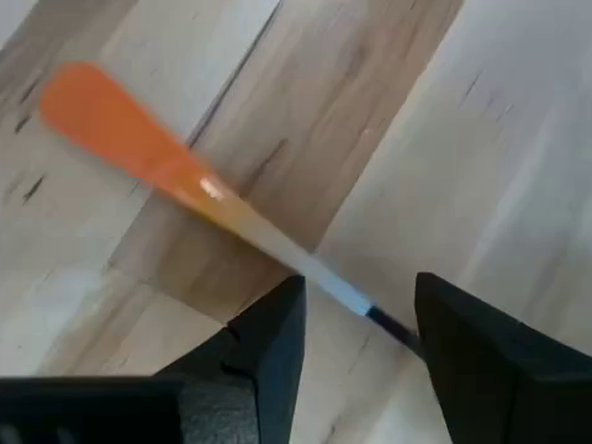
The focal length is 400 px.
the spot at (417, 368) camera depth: 12.0 cm
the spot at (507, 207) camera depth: 12.3 cm
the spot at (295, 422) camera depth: 11.3 cm
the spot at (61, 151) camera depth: 9.8 cm
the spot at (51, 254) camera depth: 9.9 cm
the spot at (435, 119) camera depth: 11.7 cm
